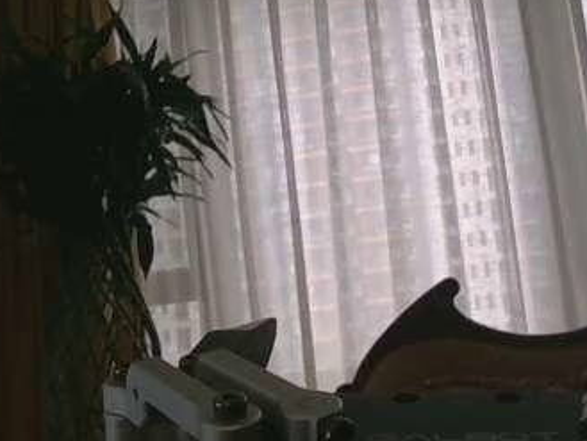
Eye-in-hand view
### Does the point at (313,74) fall at a range of less than 7 ft from the camera?
no

### Does the point at (97,284) fall at a range of less than 2.7 ft from the camera?
no

### Does the point at (66,227) fall at a range of less than 10 ft from the camera?
yes

